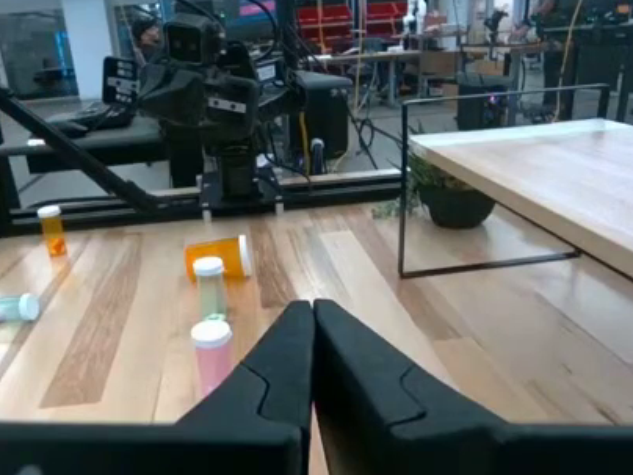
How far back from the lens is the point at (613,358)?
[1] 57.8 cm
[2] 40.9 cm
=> 2
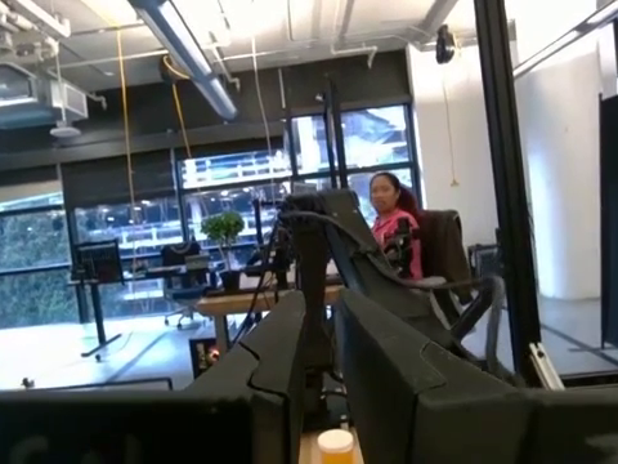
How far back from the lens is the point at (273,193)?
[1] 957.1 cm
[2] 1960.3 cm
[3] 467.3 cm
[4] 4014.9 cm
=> 3
